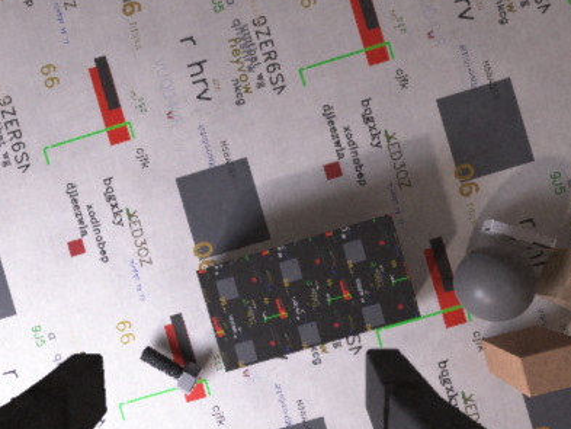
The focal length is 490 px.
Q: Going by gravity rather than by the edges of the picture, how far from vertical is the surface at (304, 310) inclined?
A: ~90°
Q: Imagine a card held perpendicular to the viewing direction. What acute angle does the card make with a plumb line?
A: ~85°
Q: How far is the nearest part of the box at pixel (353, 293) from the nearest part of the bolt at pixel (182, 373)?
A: ~3 centimetres
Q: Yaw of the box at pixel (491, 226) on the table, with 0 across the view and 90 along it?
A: ~18°
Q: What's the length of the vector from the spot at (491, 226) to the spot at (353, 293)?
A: ~14 centimetres
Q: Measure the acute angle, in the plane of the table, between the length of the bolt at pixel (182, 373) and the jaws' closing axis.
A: ~31°
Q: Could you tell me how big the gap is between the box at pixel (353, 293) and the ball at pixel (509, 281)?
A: ~4 centimetres
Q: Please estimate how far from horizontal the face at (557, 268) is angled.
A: ~90°
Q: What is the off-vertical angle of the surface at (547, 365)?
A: ~90°
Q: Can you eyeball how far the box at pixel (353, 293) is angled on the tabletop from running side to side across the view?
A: ~16°
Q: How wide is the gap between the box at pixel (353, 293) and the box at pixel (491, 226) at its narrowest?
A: ~9 centimetres
